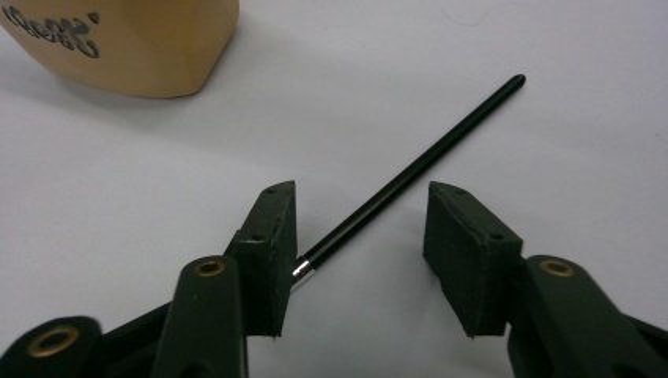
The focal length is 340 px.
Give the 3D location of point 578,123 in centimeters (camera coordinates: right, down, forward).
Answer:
(9.5, -2.5, 13.1)

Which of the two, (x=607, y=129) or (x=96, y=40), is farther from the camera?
(x=607, y=129)

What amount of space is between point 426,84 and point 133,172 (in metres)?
0.117

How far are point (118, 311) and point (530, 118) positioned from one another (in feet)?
0.512

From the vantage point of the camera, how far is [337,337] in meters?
0.096

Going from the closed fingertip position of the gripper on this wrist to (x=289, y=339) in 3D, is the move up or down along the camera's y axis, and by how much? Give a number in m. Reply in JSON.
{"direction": "down", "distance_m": 0.036}

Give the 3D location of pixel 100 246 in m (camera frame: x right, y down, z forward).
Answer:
(-0.074, 0.018, 0.108)

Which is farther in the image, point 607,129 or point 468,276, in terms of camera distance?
point 607,129

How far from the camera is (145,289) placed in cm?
10.2

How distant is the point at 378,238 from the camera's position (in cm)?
10.9

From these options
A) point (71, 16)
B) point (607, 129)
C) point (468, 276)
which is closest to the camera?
point (468, 276)

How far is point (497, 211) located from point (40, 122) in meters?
0.172

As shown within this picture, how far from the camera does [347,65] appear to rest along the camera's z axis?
0.146m

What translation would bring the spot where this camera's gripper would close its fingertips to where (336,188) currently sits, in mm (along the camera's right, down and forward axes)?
(-8, -7, 6)

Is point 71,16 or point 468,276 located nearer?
point 468,276

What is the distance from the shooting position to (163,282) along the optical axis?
0.103 metres

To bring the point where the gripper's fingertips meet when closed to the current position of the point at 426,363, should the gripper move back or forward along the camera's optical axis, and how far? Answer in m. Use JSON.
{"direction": "back", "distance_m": 0.020}

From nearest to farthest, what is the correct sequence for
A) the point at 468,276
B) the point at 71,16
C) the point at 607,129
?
the point at 468,276, the point at 71,16, the point at 607,129

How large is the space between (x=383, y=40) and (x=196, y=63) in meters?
0.081

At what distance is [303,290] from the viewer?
10.2cm

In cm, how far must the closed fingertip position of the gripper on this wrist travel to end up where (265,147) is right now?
4.2

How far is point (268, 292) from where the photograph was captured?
0.223 feet

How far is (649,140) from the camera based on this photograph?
0.417ft

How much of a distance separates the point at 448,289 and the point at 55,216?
12.4 cm

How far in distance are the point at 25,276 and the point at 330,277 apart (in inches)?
3.65

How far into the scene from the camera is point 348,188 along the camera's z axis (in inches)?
4.64

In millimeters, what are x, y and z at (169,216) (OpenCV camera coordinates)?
(-54, 9, 113)
